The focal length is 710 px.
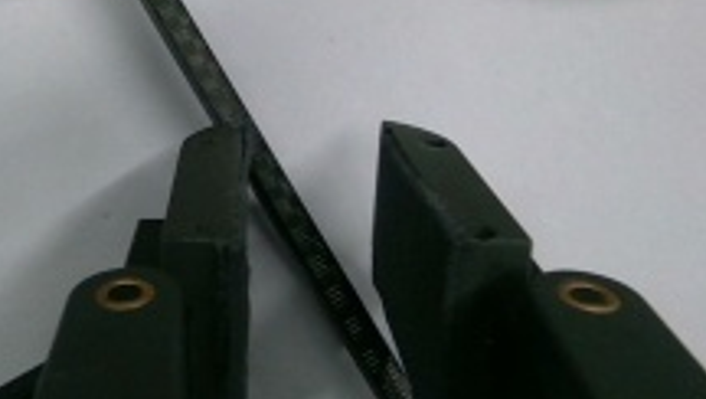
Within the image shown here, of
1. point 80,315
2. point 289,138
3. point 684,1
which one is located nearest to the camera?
point 80,315

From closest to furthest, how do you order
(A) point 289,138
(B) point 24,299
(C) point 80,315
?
(C) point 80,315
(B) point 24,299
(A) point 289,138

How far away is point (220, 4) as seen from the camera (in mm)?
129

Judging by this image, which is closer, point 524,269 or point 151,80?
point 524,269

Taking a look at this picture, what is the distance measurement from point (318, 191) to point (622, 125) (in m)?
0.06

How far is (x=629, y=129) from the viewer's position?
144mm

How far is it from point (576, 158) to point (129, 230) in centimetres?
8.2

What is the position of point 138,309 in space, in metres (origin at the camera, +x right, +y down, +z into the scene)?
(-0.020, 0.010, 0.065)

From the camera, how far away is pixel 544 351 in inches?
2.68

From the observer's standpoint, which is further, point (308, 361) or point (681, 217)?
point (681, 217)

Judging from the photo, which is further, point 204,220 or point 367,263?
point 367,263

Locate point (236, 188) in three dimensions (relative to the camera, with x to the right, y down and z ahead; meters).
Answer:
(-0.013, -0.001, 0.081)

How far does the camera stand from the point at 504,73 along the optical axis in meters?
0.14

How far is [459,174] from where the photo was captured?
0.09 m

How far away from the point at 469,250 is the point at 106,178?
63 mm

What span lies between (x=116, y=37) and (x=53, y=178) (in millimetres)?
29

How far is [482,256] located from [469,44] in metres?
0.08

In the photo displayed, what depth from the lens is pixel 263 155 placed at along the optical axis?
105 millimetres

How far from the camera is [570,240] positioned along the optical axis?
0.13 meters

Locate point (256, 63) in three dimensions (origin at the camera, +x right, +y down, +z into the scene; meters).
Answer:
(-0.018, -0.025, 0.126)

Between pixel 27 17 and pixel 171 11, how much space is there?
1.03 inches

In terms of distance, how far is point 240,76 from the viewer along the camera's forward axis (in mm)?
124

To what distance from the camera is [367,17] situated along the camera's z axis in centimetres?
13.7
